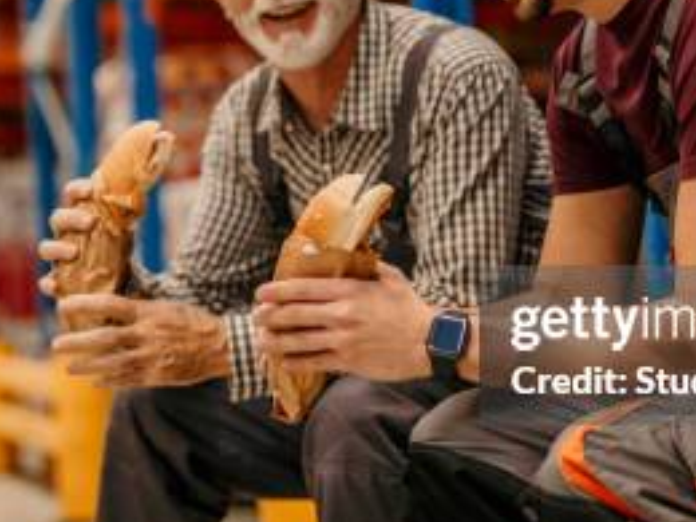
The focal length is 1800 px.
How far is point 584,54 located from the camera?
2.28 meters

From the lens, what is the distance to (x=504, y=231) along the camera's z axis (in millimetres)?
2621

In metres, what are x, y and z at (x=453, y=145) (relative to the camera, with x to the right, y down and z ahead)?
(0.16, -0.17, 2.65)

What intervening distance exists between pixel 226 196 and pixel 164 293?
0.63 ft

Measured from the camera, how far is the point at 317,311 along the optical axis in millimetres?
2066

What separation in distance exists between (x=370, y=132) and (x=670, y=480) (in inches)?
41.6

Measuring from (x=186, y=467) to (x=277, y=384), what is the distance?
413 millimetres

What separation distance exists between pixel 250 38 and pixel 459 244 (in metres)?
0.56

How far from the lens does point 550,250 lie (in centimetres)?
239

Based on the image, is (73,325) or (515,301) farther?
(73,325)

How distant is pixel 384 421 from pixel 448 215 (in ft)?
1.22

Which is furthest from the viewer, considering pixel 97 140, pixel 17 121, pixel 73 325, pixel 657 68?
pixel 17 121

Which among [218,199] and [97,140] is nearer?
[218,199]

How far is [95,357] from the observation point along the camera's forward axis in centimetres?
261

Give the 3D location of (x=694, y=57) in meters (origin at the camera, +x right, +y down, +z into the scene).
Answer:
(0.37, -0.22, 1.92)

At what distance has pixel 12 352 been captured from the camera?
26.3 ft

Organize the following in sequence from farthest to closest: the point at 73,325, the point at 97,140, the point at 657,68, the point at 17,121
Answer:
the point at 17,121, the point at 97,140, the point at 73,325, the point at 657,68

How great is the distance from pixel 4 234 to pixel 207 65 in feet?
19.5

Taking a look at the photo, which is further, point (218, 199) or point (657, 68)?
point (218, 199)

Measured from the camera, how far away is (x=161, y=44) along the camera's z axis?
261 inches

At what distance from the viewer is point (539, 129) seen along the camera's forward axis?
2.87 meters

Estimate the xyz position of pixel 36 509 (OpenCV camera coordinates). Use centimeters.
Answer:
(-106, 84, 615)

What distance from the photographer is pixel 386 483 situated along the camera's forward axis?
7.75ft
